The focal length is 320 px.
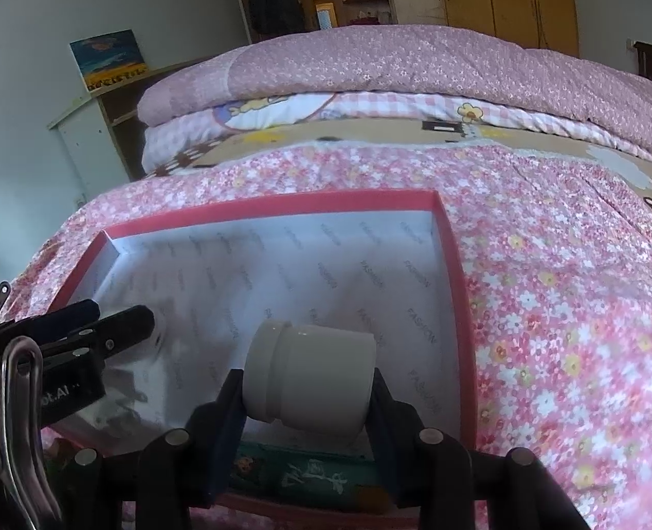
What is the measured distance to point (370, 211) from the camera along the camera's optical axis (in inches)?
7.89

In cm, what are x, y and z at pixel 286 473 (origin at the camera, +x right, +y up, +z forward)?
(-1.5, -8.3, 10.6)

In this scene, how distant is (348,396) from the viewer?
0.309ft

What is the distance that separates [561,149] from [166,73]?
5.266ft

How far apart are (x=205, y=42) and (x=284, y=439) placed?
2.794 m

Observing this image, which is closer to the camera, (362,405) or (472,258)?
(362,405)

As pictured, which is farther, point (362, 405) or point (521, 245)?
point (521, 245)

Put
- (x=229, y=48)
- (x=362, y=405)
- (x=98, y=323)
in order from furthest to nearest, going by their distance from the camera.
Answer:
(x=229, y=48) → (x=98, y=323) → (x=362, y=405)

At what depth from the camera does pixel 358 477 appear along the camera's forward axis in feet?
0.332

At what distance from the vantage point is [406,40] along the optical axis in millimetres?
498

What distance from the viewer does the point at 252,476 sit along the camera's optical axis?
106mm

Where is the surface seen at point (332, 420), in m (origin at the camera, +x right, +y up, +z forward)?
(0.003, -0.051, 0.095)

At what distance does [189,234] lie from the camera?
232 mm

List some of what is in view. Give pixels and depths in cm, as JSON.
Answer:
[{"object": "white jar", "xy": [311, 377], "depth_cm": 9.7}, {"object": "green packet", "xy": [306, 475], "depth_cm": 10.5}]

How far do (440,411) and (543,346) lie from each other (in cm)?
7.0

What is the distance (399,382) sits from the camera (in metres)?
0.137

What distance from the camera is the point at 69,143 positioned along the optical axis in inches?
39.63
